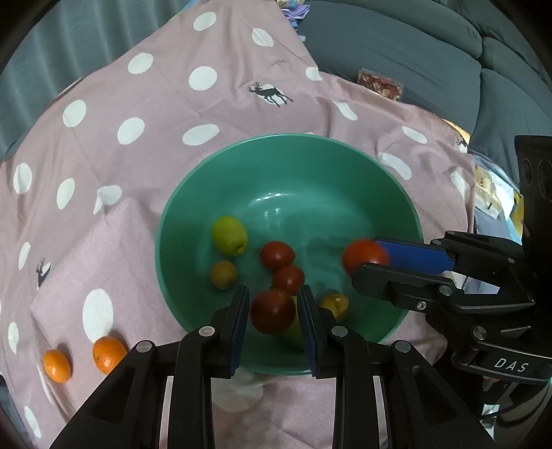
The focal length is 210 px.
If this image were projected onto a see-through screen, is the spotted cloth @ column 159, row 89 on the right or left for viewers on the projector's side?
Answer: left
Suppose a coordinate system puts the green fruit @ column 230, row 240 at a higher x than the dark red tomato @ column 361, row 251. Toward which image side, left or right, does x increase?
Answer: left
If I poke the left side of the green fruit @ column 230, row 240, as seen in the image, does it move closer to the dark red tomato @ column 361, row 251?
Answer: yes
